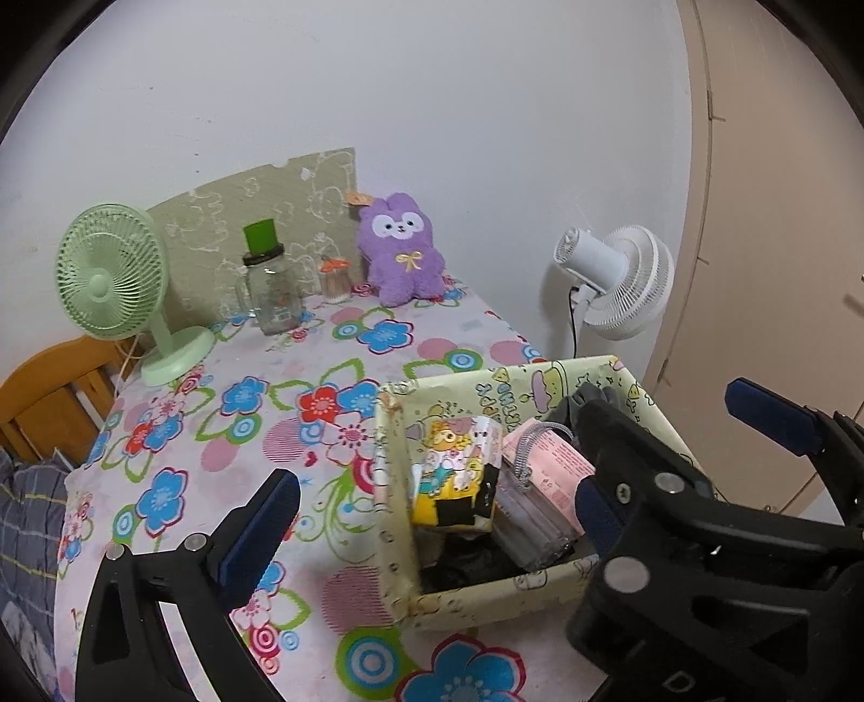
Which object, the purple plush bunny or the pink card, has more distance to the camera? the purple plush bunny
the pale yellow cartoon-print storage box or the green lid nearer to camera the pale yellow cartoon-print storage box
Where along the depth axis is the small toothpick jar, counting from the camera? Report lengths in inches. 21.8 in
